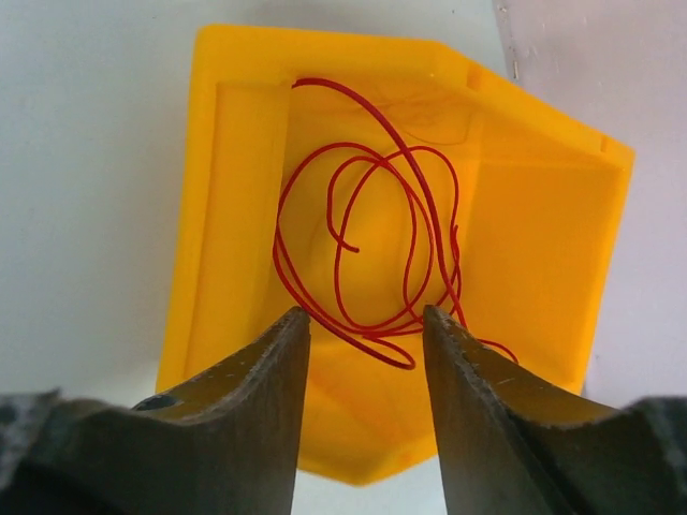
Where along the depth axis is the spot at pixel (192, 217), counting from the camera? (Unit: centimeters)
12.9 centimetres
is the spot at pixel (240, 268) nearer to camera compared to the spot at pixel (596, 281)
Yes
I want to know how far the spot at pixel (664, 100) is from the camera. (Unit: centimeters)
23.8 centimetres
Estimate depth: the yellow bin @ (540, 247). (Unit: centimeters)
22.2 centimetres
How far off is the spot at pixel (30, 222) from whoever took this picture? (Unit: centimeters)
13.5 centimetres
